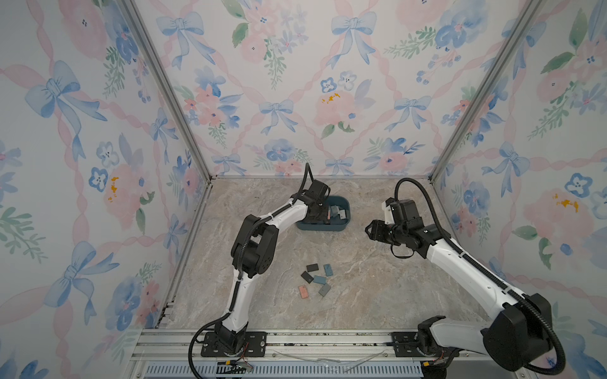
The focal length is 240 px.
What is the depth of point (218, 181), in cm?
122.2
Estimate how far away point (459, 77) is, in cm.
87.4
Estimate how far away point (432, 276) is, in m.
0.902
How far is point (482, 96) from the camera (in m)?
0.893
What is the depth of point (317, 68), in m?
0.861
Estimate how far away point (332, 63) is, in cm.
85.4
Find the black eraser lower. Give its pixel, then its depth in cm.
(306, 275), 90.0 cm
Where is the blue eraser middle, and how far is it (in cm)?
(328, 267), 91.6 cm
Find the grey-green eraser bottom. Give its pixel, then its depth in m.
(324, 290), 0.860 m
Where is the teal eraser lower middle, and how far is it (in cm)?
(323, 280), 89.5 cm
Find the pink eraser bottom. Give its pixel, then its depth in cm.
(303, 291), 85.7 cm
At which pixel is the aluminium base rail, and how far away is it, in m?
(291, 353), 0.743 m
